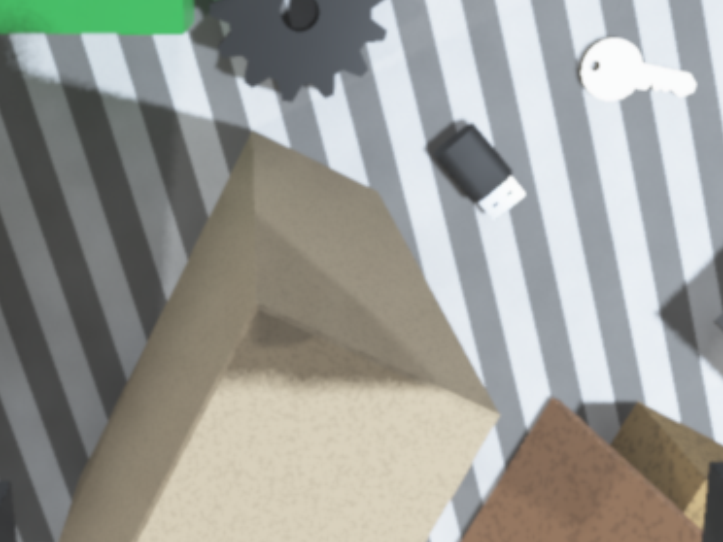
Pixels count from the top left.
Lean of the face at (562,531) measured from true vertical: 23°
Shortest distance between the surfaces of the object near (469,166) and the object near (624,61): 37 millimeters
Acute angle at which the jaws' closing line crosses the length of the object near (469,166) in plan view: 51°
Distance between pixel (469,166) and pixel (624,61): 64 millimeters
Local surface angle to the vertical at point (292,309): 1°
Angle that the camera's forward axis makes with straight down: 17°
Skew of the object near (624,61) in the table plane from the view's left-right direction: 4°
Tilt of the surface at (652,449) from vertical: 0°
